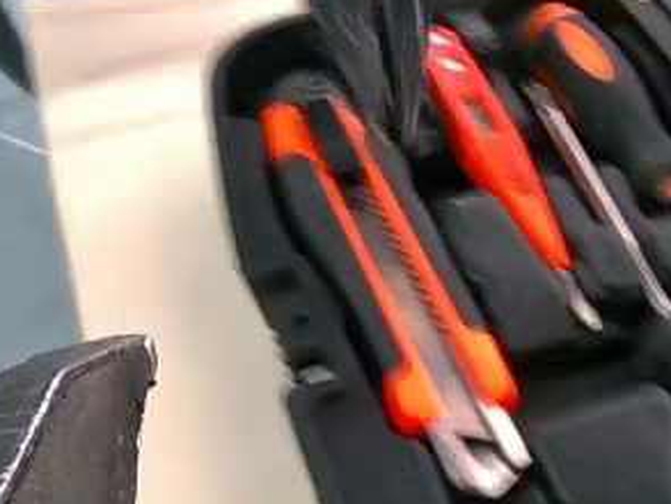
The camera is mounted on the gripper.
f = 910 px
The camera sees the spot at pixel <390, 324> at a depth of 221 millimetres.
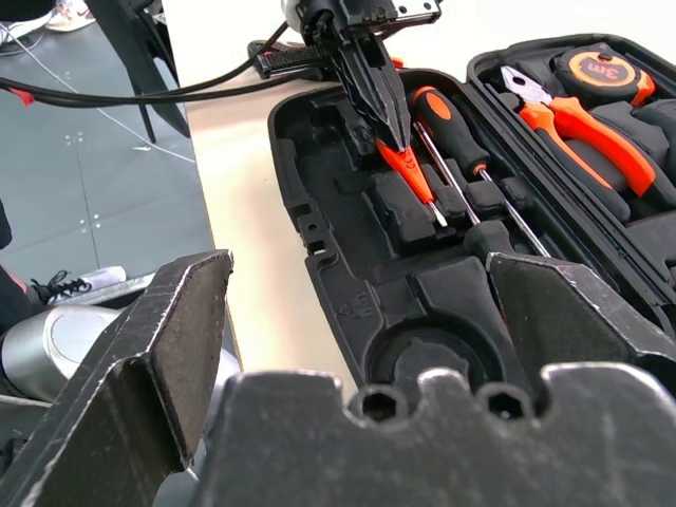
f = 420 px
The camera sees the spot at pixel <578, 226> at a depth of 220 millimetres.
